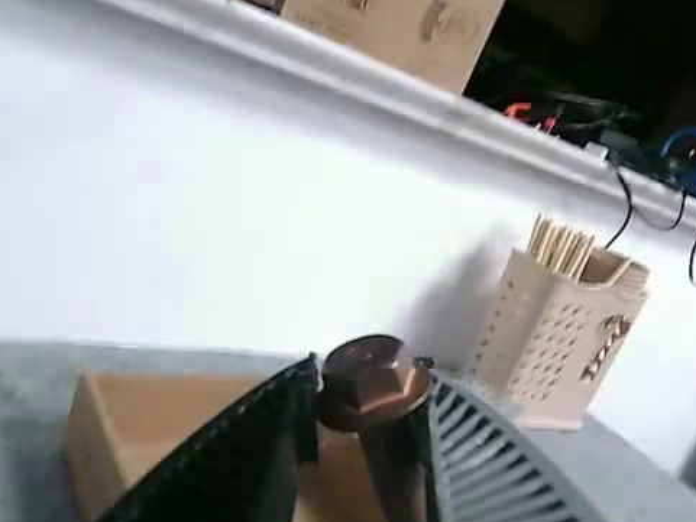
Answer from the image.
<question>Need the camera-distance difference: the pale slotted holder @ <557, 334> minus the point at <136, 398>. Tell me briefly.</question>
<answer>21.9 cm behind.</answer>
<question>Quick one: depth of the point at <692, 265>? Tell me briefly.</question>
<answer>Maybe 85.1 cm.</answer>
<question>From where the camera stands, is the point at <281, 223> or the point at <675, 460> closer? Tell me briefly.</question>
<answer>The point at <281, 223>, I think.</answer>
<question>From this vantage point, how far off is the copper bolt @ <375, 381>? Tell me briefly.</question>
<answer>That's 10.9 cm.</answer>
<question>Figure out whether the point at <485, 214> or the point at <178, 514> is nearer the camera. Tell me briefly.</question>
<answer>That would be the point at <178, 514>.</answer>
